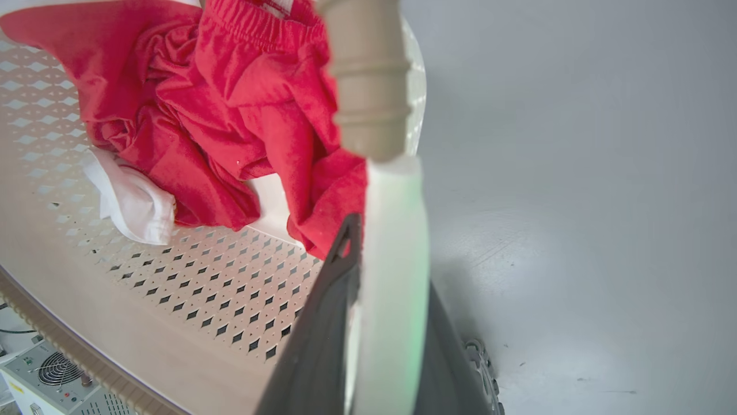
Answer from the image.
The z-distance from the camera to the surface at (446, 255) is 33.7 centimeters.
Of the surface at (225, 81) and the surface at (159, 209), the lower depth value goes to the surface at (225, 81).
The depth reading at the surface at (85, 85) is 20.8 centimeters.
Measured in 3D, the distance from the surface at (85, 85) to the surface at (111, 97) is 1.9 centimeters.
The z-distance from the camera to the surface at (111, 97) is 21.6 centimeters.
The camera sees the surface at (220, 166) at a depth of 24.9 centimeters.
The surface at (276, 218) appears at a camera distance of 27.7 centimeters.
